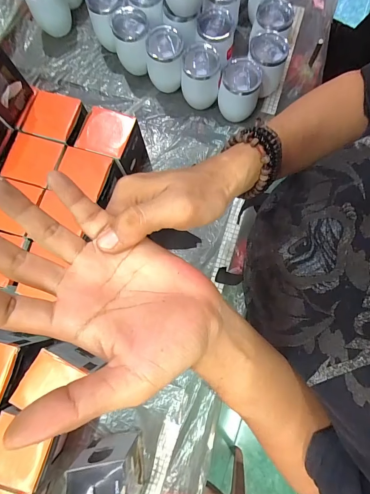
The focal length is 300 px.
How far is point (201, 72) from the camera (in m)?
0.619
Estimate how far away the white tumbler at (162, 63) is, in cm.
66.4
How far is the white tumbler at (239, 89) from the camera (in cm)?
65.1
